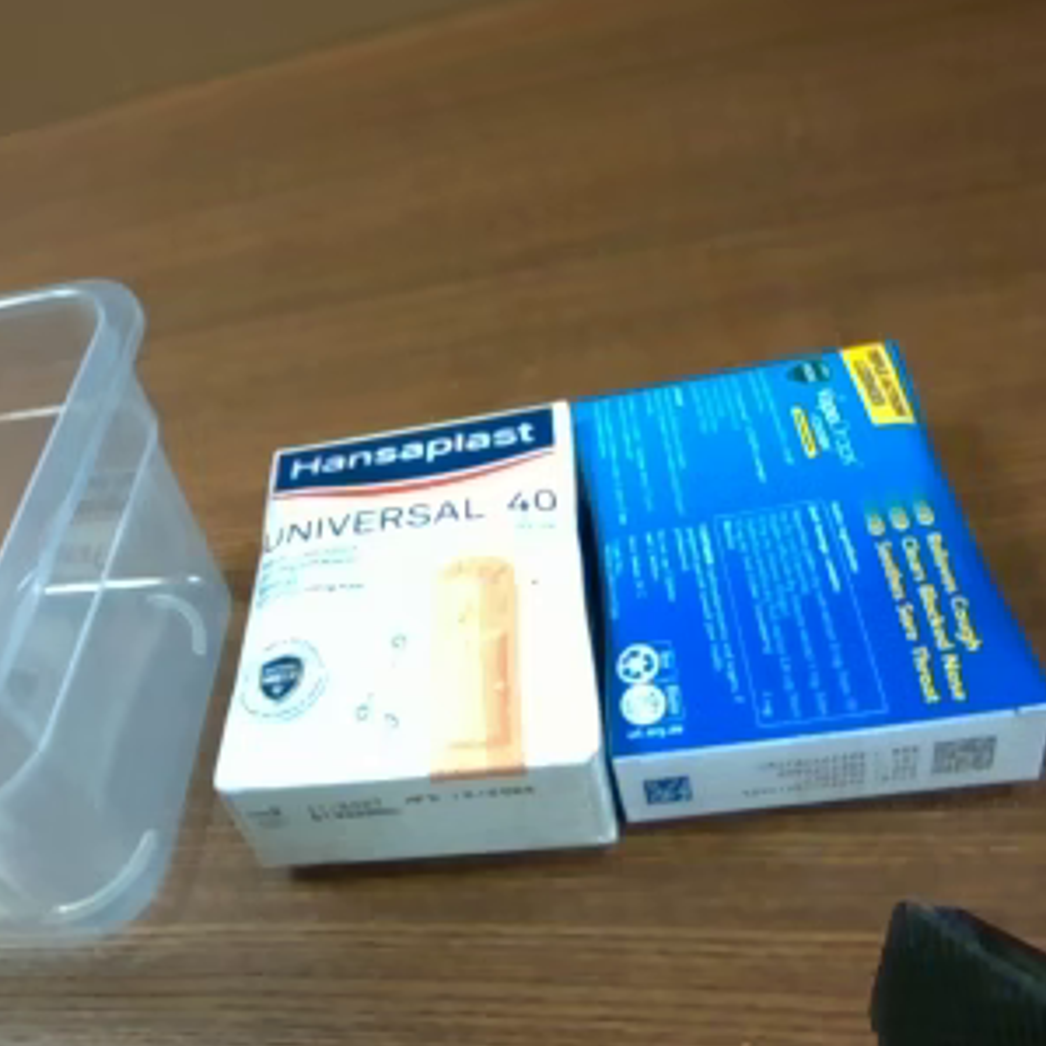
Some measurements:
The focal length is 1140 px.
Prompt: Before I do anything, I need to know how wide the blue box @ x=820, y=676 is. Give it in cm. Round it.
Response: That'd be about 8 cm.

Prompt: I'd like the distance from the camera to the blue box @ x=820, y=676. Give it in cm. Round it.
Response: Around 22 cm.

